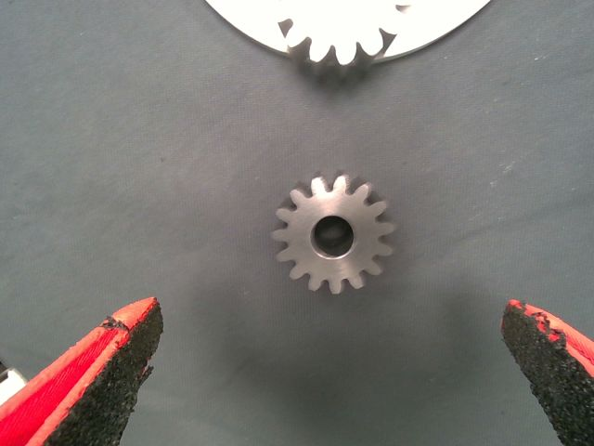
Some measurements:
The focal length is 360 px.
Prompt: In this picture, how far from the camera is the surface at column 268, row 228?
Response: About 14.9 centimetres from the camera.

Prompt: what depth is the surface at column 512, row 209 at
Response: 14.0 centimetres from the camera.

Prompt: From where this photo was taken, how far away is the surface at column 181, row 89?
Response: The depth is 13.9 centimetres.

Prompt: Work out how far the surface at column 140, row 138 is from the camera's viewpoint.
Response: Maybe 14.5 centimetres.

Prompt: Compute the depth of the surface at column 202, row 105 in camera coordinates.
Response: The surface at column 202, row 105 sits about 14.0 centimetres away.

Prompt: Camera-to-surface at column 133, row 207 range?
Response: Its depth is about 15.2 centimetres.

